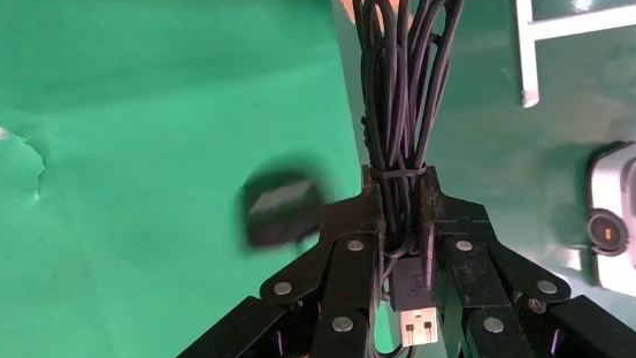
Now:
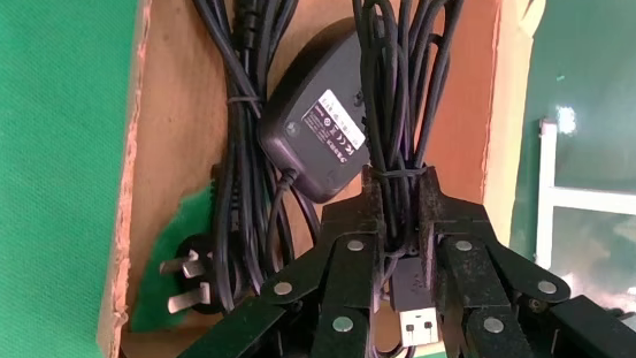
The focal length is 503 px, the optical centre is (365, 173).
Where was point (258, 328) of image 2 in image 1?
on the gripper
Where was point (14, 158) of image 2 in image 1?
out of view
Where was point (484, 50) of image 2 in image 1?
out of view
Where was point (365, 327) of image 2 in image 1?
on the gripper
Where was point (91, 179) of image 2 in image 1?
out of view
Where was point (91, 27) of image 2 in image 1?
out of view
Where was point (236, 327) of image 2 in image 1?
on the gripper
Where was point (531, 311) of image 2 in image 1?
on the gripper
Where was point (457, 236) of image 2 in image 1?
on the gripper
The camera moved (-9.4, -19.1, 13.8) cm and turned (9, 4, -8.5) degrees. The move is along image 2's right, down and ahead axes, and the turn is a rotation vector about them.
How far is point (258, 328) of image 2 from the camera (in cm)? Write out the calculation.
Match in image 1: it moves with the camera, so can't triangulate
Estimated depth ~ 9.2 cm
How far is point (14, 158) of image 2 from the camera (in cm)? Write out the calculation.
Match in image 1: out of view, so can't triangulate
Estimated depth ~ 19.4 cm
